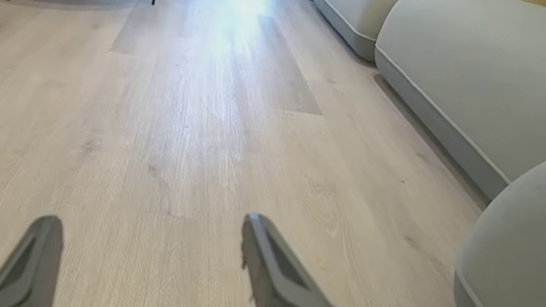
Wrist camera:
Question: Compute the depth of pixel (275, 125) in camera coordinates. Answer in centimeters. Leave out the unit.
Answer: 135.6

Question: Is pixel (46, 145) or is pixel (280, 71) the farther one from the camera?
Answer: pixel (280, 71)

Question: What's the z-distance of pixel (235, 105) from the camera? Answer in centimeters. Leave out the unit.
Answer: 142.7

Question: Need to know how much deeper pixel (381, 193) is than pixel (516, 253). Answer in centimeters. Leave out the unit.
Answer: 49.9

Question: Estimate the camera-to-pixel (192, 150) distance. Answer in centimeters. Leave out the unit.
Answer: 112.6

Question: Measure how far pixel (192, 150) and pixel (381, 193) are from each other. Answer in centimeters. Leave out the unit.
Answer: 46.3

